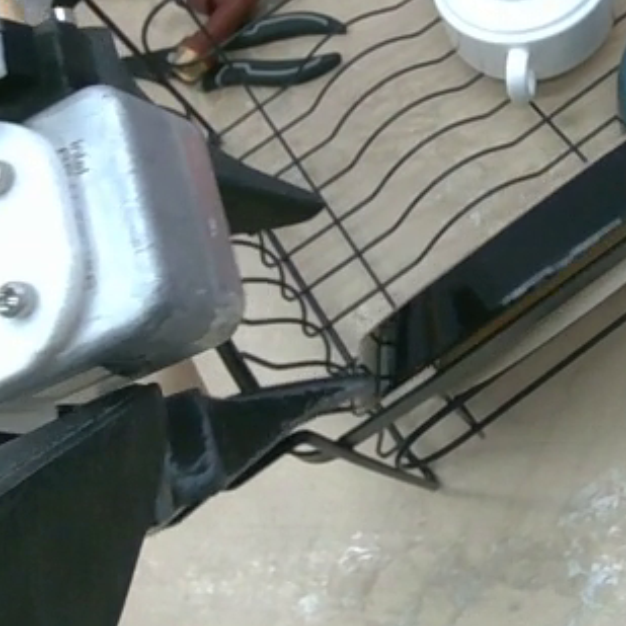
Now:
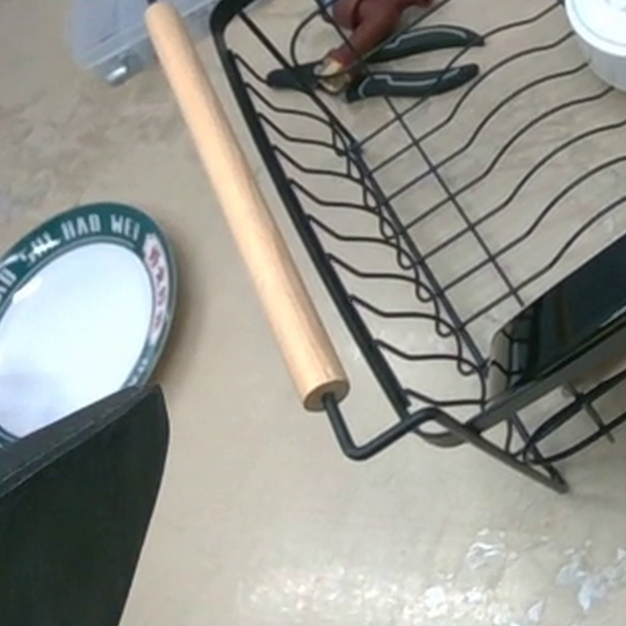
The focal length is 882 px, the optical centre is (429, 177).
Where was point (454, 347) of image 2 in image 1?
[322, 349]
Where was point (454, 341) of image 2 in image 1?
[321, 341]
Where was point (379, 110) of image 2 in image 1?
[239, 100]
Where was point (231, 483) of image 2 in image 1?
hidden
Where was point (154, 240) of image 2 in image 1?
out of view
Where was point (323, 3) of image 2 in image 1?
out of view
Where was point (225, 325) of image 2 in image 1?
hidden
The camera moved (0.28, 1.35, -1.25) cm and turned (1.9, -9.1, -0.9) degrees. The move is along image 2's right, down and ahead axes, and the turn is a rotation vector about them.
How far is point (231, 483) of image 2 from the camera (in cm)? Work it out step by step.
Match in image 1: hidden, so can't triangulate
Depth by eye ~ 52.7 cm
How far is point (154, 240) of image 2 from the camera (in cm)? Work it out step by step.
Match in image 1: out of view, so can't triangulate
Depth by eye ~ 62.8 cm
